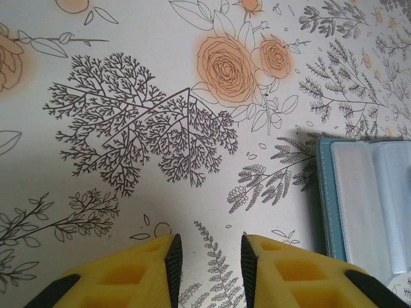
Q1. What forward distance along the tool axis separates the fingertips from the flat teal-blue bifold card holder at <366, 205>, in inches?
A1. 2.6 inches

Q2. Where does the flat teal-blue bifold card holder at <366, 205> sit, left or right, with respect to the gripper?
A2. right

